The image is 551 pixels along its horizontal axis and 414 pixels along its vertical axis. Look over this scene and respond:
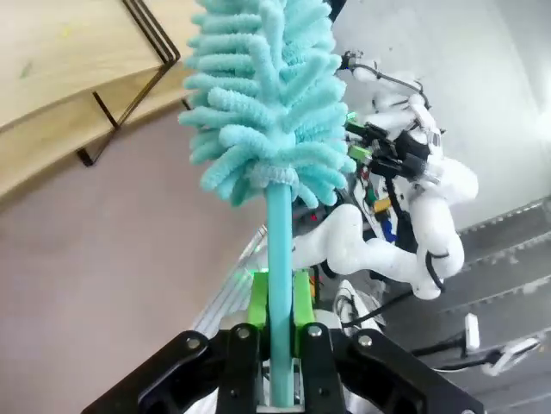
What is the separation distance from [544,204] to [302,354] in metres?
4.410

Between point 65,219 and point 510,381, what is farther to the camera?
point 510,381

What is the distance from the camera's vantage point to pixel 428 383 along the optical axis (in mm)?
78

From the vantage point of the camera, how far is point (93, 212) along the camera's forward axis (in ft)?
1.912

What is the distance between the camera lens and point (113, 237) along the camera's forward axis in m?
0.604

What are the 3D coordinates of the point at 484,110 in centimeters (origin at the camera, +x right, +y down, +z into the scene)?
(225.1, -109.5, 273.6)

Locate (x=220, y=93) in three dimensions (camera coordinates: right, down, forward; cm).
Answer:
(-2.0, -4.3, 10.7)

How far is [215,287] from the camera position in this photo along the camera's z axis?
0.779 m

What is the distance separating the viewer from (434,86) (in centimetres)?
285.2

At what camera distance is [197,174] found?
2.817 feet

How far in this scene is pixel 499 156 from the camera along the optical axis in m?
2.918

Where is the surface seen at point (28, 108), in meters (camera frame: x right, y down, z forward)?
(-0.246, -0.103, 0.228)

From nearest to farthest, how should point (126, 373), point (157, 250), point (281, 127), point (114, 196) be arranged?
point (281, 127) → point (126, 373) → point (114, 196) → point (157, 250)

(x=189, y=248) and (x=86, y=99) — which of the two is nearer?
(x=86, y=99)

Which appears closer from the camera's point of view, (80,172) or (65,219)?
(65,219)

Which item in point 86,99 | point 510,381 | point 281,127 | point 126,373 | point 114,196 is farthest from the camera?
point 510,381

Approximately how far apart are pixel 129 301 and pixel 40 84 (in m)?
0.475

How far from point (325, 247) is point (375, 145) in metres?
0.478

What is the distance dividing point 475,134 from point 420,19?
1.388 m

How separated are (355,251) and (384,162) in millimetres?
403

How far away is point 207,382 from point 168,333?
60.7 cm

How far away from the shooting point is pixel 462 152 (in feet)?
10.169

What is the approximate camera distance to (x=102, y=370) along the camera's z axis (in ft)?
1.585
